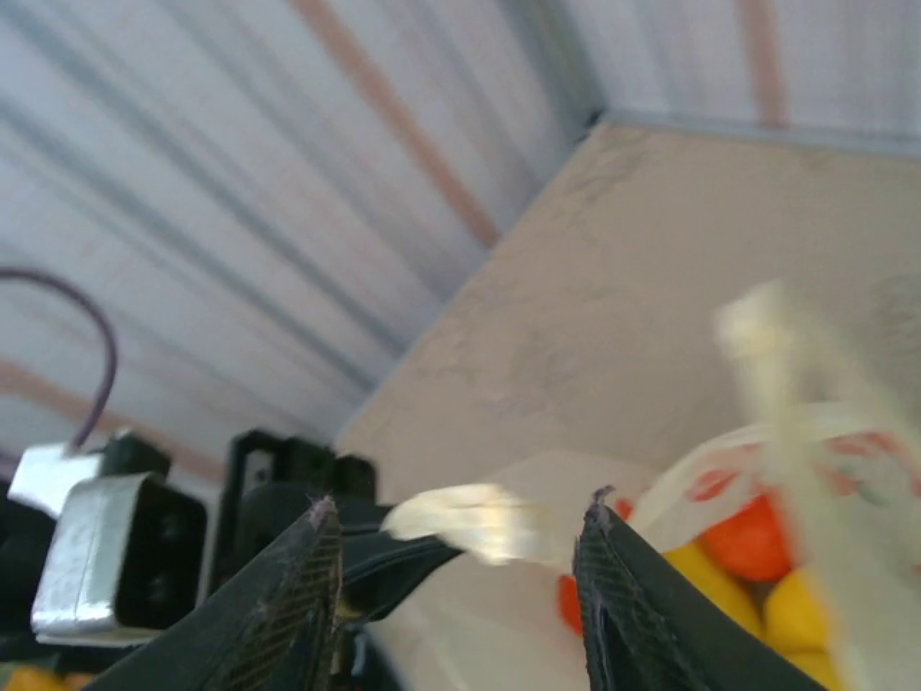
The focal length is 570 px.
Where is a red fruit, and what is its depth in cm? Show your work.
Position in the image: (746, 543)
Endpoints: (723, 566), (781, 529)
Size in the image = sqrt((781 - 723)**2 + (566 - 529)**2) = 69 px
Physical size ~ 5.0 cm
Distance from the camera = focal length * physical size / size in the image = 570 * 5.0 / 69 = 41.3 cm
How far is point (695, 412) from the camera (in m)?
0.533
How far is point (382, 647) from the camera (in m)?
0.581
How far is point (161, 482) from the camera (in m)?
0.169
